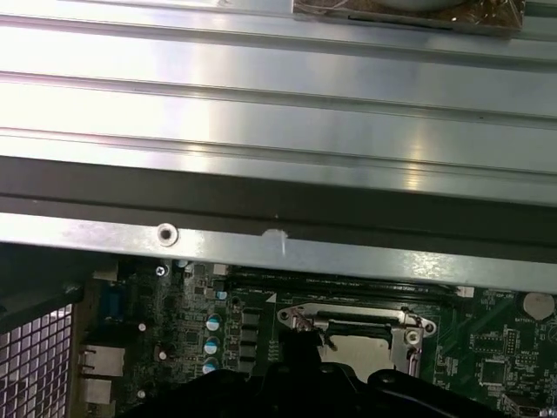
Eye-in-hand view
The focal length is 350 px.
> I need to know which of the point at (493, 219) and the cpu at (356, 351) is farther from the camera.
the cpu at (356, 351)
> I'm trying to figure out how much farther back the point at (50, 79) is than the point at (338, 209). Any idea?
169 millimeters
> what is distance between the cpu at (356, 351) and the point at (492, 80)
213 millimeters
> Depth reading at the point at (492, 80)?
245 millimeters
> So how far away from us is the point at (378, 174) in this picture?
246 millimeters
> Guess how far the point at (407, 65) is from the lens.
245 millimeters
